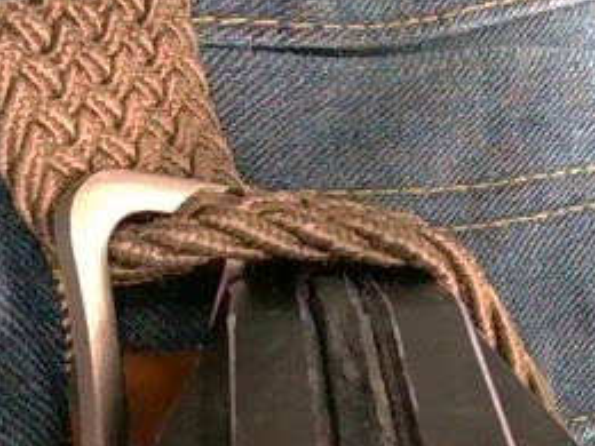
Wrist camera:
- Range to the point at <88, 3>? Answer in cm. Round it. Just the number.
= 9
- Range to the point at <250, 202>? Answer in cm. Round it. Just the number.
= 9
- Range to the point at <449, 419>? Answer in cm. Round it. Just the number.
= 7
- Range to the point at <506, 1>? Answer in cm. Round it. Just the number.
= 13
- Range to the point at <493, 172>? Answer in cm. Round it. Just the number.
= 13
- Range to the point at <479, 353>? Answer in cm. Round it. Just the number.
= 7
